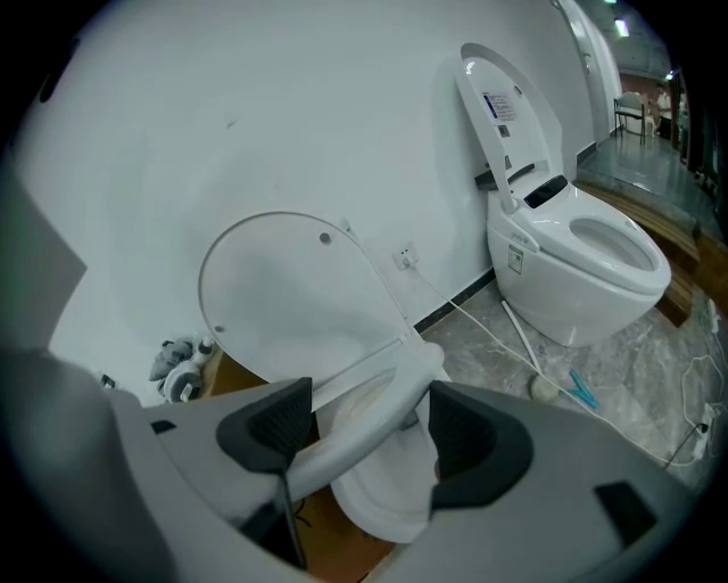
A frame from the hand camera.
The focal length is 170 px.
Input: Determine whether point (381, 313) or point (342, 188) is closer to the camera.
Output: Point (381, 313), it seems.
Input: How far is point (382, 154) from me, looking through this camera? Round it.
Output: The camera is 0.39 metres from point (382, 154).
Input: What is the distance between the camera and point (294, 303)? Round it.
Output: About 0.29 metres from the camera.
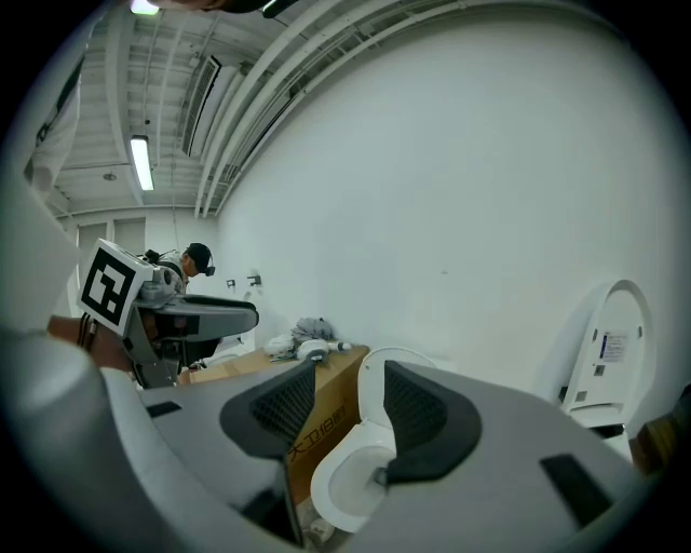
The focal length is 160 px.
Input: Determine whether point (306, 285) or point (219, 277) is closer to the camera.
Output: Point (306, 285), it seems.
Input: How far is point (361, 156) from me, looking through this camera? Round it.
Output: The camera is 0.75 metres from point (361, 156).
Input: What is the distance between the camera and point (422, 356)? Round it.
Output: About 0.47 metres from the camera.
